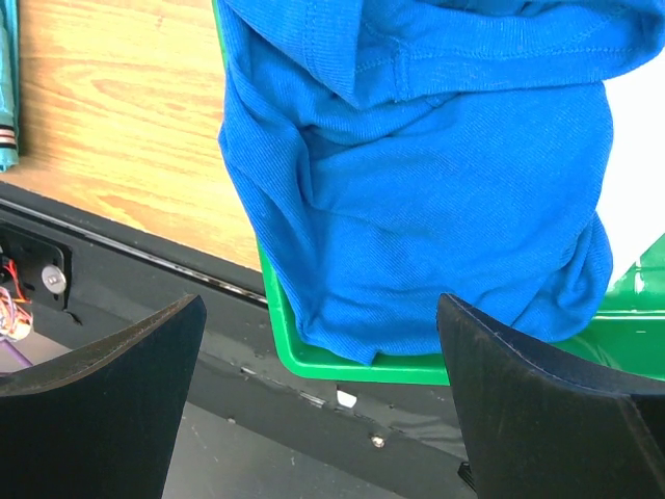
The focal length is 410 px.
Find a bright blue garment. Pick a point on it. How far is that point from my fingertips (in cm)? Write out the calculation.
Where the fingertips would meet: at (318, 305), depth ≈ 14.9 cm
Bright blue garment: at (416, 177), depth ≈ 21.7 cm
Ahead = object depth - fingertip depth = 21.7 - 14.9 = 6.8 cm
Right of the fingertips ≈ 4.9 cm
Down from the fingertips ≈ -5.9 cm
Total distance = sqrt(ahead^2 + right^2 + down^2) = sqrt(6.8^2 + 4.9^2 + (-5.9)^2) = 10.2 cm
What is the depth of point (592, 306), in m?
0.227
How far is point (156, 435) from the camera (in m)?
0.110
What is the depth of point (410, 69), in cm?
20.1
